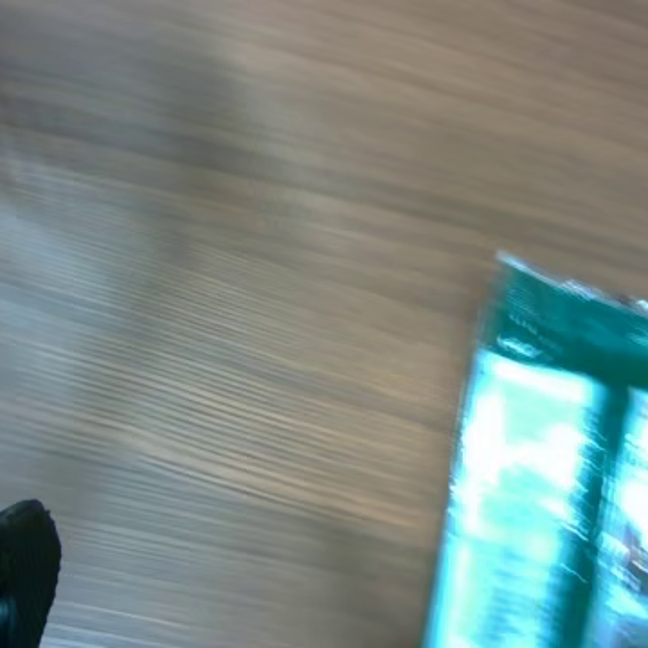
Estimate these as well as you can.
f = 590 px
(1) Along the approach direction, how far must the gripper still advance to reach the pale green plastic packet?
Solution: about 14.1 cm
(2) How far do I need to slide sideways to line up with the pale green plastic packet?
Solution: right: 10.7 cm
